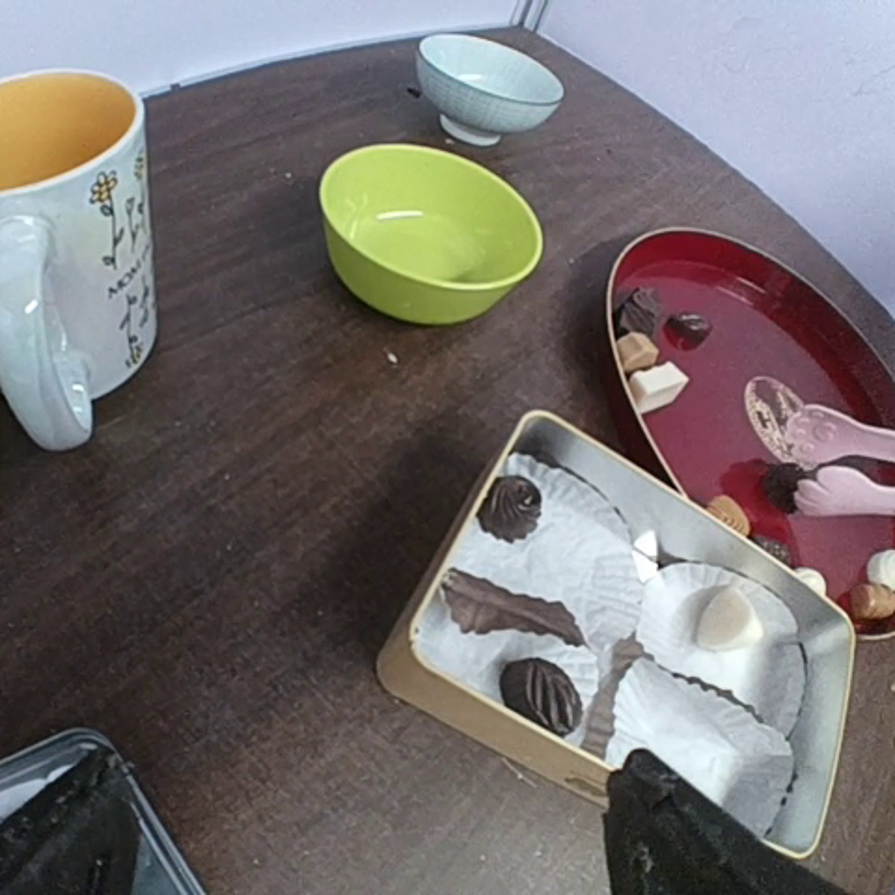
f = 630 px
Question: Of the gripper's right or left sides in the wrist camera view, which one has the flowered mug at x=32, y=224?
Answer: left

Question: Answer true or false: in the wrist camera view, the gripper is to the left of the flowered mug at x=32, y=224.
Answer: false

